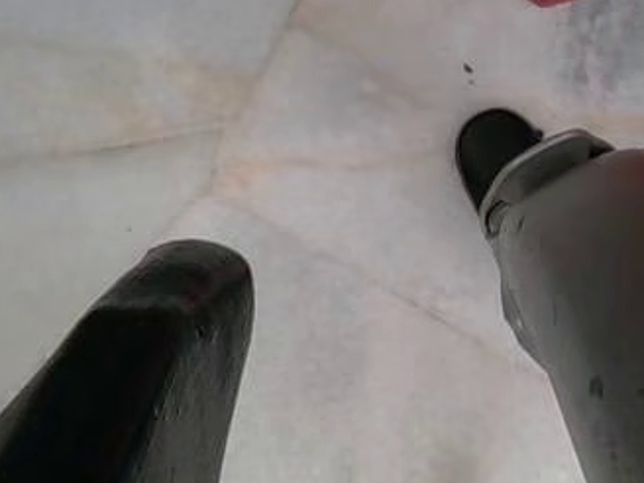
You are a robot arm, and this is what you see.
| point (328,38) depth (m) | 0.614 |
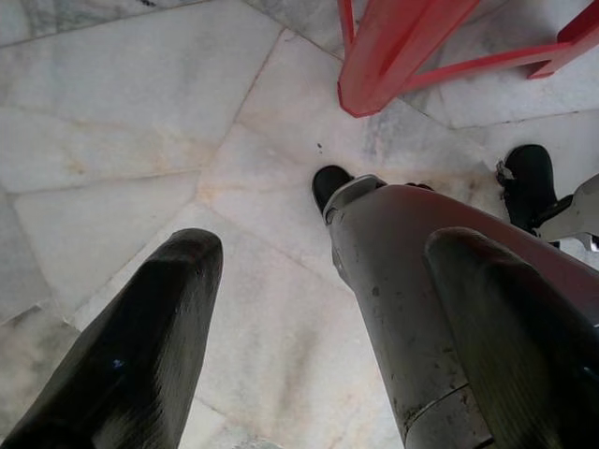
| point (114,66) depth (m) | 0.603 |
